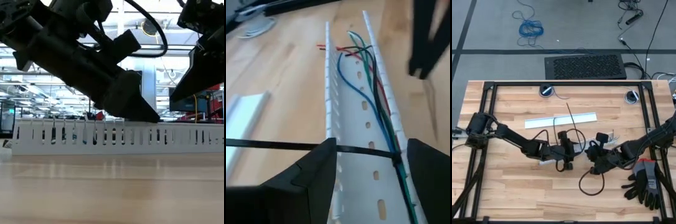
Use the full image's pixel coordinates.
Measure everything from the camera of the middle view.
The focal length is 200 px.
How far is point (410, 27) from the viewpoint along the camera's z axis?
0.269 meters

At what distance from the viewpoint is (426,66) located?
8.8cm

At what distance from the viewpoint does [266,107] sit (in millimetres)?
257

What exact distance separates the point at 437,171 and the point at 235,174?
0.633 feet

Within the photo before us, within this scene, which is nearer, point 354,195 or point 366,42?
point 354,195

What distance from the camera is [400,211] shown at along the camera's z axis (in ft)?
0.433

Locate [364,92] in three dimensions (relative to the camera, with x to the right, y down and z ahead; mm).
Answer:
(29, -21, 216)

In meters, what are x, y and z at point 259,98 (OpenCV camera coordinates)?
(-0.101, -0.017, 0.272)

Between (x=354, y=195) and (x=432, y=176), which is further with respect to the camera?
(x=354, y=195)

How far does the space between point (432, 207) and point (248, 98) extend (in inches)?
10.44

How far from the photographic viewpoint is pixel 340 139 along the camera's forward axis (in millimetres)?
187

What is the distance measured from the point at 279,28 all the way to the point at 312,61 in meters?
0.163

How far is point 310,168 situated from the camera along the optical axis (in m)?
0.071

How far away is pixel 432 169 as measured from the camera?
2.97 inches

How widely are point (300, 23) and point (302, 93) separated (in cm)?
19.8

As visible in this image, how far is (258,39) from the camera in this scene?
1.312ft

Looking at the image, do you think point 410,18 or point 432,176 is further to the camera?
point 410,18
